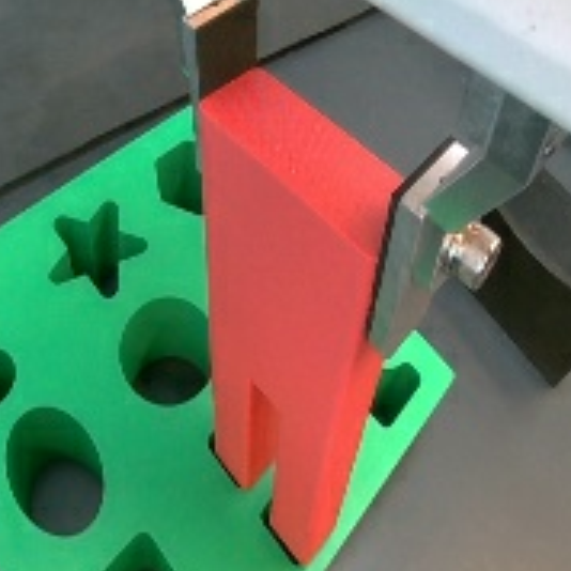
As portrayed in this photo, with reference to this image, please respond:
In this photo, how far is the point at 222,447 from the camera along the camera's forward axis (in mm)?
236

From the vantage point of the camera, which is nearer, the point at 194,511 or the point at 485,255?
the point at 485,255

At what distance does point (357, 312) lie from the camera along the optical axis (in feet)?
0.424

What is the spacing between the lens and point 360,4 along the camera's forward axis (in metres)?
0.543

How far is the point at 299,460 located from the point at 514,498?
0.675 feet

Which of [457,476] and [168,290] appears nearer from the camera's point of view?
[168,290]

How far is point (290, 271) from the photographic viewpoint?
0.469ft

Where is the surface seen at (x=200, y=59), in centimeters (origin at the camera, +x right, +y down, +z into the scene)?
(-2.4, -4.7, 14.3)

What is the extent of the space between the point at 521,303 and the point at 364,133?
18.0cm

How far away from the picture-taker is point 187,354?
31.9 cm

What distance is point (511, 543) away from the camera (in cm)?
30.8

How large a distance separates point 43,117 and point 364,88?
0.946ft

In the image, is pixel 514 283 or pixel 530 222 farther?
pixel 530 222

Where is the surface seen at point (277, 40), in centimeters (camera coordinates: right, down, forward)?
(-0.8, -17.3, 48.5)

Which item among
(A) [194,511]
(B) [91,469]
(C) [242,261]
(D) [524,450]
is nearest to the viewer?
(C) [242,261]

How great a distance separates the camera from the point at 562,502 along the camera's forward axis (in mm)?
328

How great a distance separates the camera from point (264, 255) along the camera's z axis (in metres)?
0.149

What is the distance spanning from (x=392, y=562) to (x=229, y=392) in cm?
14.8

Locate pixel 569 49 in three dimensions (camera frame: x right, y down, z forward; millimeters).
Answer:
(37, -23, 67)

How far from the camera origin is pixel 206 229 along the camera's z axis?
16.8 cm

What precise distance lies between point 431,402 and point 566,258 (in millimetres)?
208

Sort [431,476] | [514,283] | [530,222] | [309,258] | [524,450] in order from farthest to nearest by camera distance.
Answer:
[530,222] → [514,283] → [524,450] → [431,476] → [309,258]

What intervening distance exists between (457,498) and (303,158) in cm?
24.4
